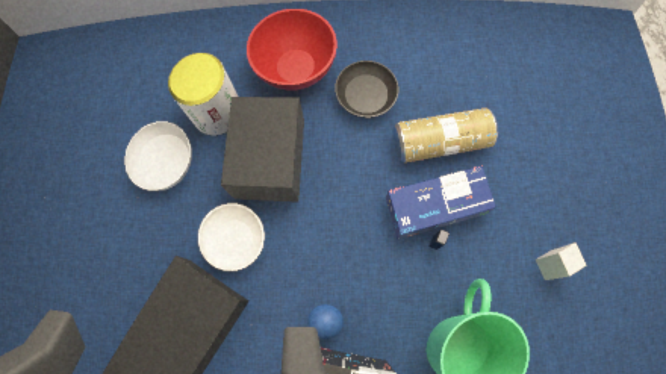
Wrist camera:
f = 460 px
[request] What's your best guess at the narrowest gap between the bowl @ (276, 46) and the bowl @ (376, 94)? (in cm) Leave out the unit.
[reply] 2
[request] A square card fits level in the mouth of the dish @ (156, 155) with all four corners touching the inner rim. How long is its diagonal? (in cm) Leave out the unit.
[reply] 10
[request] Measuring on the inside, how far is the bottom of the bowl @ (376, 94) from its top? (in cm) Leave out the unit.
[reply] 2
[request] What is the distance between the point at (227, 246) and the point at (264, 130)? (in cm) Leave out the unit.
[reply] 16
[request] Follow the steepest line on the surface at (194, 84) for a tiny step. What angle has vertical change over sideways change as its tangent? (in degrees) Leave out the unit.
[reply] 0
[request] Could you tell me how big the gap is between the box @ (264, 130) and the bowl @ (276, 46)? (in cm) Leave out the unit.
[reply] 2
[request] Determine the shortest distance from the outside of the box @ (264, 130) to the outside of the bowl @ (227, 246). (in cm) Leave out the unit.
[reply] 1
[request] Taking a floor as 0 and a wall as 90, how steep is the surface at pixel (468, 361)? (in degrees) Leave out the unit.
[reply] 0
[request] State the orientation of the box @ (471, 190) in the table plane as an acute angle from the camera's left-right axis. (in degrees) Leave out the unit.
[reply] 14
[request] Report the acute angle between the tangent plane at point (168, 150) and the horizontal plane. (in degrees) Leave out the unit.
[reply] 0
